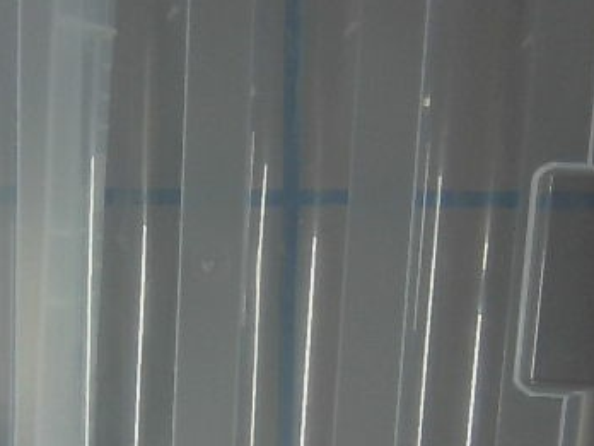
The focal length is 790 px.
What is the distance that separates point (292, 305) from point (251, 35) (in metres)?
0.161

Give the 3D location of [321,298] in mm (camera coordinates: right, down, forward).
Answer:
(15, 46, 481)

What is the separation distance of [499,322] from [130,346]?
0.225 metres

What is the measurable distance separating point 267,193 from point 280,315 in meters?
0.074

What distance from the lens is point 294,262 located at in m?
0.478

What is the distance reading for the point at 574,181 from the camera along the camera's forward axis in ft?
1.579

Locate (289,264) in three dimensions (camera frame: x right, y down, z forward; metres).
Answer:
(-0.005, 0.025, 0.478)

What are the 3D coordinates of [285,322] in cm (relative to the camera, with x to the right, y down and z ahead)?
(-0.7, 6.0, 48.1)

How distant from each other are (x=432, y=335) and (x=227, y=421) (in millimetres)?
137

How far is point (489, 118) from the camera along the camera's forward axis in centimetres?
47.6

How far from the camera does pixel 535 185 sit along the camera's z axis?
48.0 centimetres

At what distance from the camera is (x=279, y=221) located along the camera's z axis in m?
0.476

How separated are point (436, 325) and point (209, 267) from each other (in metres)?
0.142

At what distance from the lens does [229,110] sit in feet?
1.539

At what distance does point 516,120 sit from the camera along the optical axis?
477 mm

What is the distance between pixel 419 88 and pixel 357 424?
207mm

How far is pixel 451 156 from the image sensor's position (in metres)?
0.477

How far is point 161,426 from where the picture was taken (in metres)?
0.484
